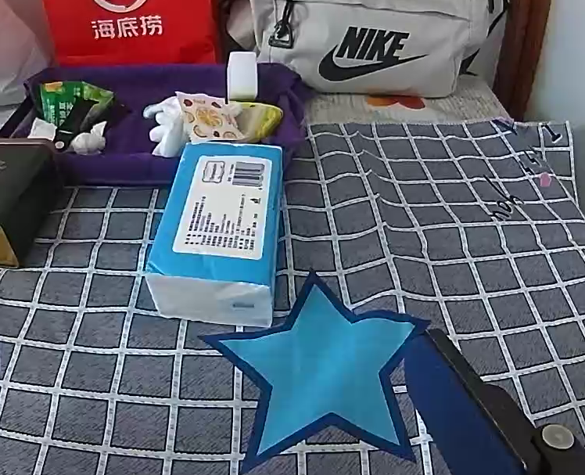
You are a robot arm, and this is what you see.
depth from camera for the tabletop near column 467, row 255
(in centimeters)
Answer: Roughly 42.3 centimeters.
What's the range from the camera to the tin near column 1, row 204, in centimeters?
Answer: It's roughly 35.0 centimeters from the lens.
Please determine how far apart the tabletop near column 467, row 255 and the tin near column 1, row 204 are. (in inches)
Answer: approx 16.2 inches
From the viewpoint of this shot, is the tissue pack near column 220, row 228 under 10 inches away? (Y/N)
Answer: N
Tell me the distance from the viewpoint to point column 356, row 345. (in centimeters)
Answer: That's 34.6 centimeters.
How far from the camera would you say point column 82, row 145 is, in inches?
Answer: The depth is 18.7 inches.
